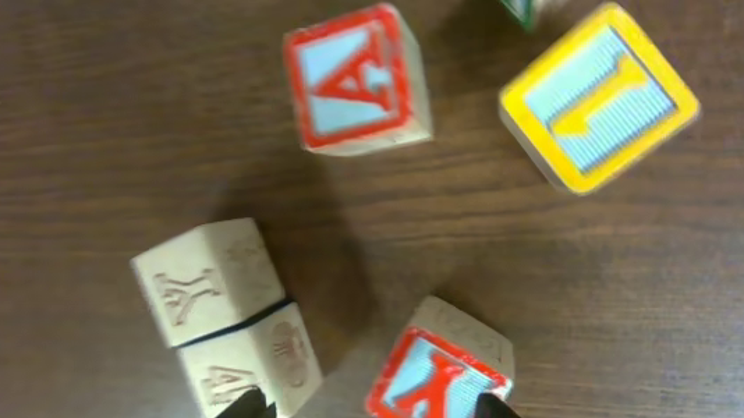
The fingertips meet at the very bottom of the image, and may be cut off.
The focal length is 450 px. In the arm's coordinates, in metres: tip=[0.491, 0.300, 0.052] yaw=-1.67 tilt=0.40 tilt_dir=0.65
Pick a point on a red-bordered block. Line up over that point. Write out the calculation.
Red-bordered block: pixel (435, 379)
Spot straight below the gripper: (395, 368)
Gap right in the image: about 0.010 m
Gap up in the image: about -0.002 m
Image right, in the arm's axes = (cos(yaw), sin(yaw)) = (cos(-1.67), sin(-1.67)) = (-0.099, -0.995)
Image up, in the arm's axes = (-sin(yaw), cos(yaw)) = (0.995, -0.099)
Move = gap right * image right + gap up * image up = 0.010 * (-0.099, -0.995) + (-0.002) * (0.995, -0.099) = (-0.003, -0.010) m
New position = tip + move = (0.491, 0.300) + (-0.003, -0.010) = (0.488, 0.290) m
Distance to move = sqrt((-0.003)^2 + (-0.010)^2) = 0.010 m
Lined up before the move (within 0.02 m)? 0.010 < 0.02, so yes
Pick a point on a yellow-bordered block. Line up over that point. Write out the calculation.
Yellow-bordered block: pixel (599, 96)
Spot straight below the gripper: (395, 368)
Gap right in the image: about 0.045 m
Gap up in the image: about 0.067 m
Image right, in the arm's axes = (cos(yaw), sin(yaw)) = (cos(-1.67), sin(-1.67)) = (-0.099, -0.995)
Image up, in the arm's axes = (-sin(yaw), cos(yaw)) = (0.995, -0.099)
Move = gap right * image right + gap up * image up = 0.045 * (-0.099, -0.995) + 0.067 * (0.995, -0.099) = (0.062, -0.051) m
New position = tip + move = (0.491, 0.300) + (0.062, -0.051) = (0.553, 0.249) m
Distance to move = sqrt(0.062^2 + (-0.051)^2) = 0.080 m
Lined up before the move (within 0.02 m)? 0.080 >= 0.02, so no
